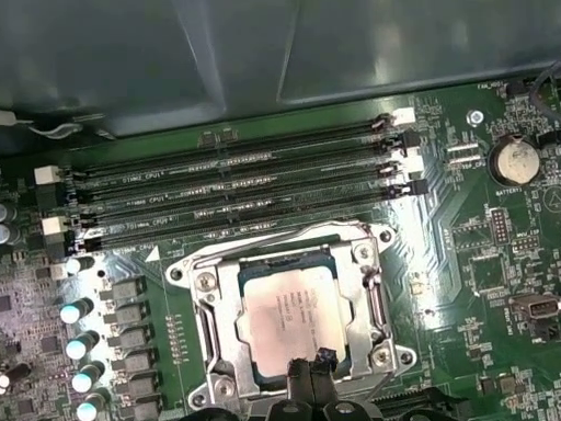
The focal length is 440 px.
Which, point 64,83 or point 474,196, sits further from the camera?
point 474,196

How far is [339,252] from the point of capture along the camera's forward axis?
19.1 cm

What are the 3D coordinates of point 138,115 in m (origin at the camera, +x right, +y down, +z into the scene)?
(-0.058, -0.039, 0.178)

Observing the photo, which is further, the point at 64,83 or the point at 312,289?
the point at 312,289

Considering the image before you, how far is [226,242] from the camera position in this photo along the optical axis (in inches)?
7.60

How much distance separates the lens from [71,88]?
0.136m

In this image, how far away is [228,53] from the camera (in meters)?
0.126

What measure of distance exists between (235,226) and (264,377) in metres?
0.067

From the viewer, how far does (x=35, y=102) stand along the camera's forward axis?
14.4 cm

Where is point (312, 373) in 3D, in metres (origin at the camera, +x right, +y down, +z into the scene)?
(0.010, 0.052, 0.138)

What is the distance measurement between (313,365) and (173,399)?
3.22 inches

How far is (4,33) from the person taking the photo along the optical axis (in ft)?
0.320

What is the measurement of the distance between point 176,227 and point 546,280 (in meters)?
0.174

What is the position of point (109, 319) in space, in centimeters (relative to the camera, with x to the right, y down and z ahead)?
(-7.5, 4.8, 18.9)

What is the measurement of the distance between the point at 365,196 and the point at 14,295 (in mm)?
160

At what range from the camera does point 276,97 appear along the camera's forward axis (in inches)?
7.03

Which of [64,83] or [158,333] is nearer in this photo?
[64,83]

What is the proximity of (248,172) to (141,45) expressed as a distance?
0.286 feet

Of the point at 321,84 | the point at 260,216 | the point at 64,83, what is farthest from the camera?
the point at 260,216

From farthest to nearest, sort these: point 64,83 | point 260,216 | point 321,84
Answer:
1. point 260,216
2. point 321,84
3. point 64,83

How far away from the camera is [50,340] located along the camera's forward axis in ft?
0.616

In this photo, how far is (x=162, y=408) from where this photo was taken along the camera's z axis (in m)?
0.191

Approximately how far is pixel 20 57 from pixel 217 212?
0.100 metres
